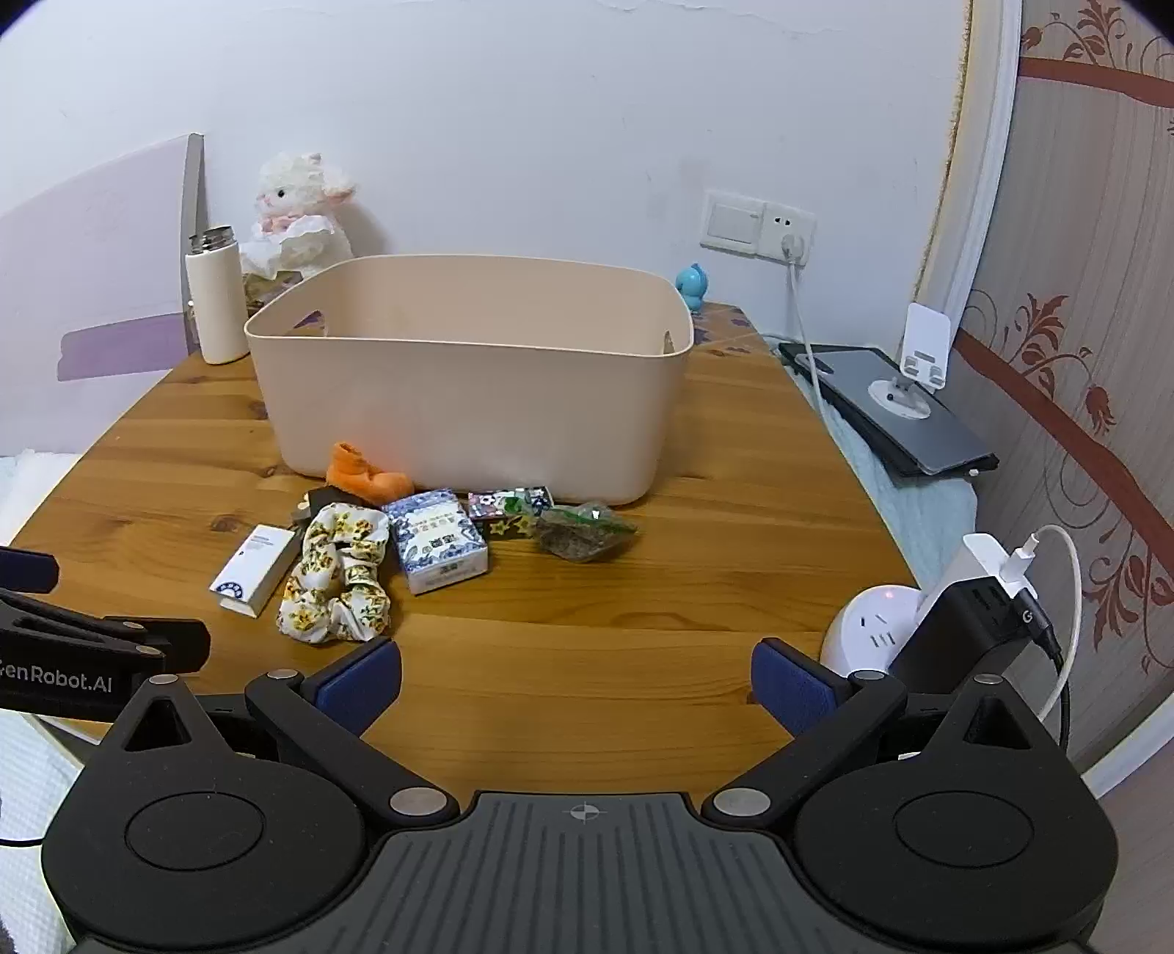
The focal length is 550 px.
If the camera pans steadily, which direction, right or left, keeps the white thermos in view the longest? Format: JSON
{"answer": "left"}
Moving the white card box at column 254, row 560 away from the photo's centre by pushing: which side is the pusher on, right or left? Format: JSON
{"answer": "right"}
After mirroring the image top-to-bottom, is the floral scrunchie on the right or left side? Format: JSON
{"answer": "left"}
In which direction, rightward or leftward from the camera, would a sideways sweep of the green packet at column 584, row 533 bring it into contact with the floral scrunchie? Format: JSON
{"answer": "leftward"}
